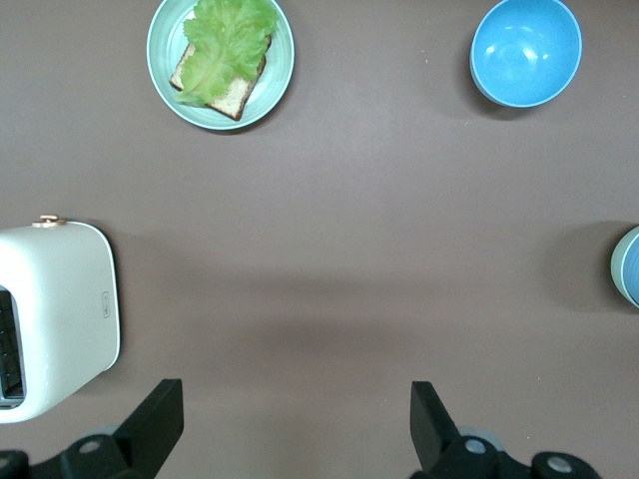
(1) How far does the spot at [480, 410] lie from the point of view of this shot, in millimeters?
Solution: About 596 mm from the camera.
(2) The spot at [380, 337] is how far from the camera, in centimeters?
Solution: Maybe 58.6 cm.
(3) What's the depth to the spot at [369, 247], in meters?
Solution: Roughly 0.568 m.
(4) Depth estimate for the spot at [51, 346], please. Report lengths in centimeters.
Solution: It's about 44.2 cm away.
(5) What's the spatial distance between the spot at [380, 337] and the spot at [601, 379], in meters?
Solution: 0.342 m
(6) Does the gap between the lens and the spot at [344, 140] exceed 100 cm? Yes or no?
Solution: No
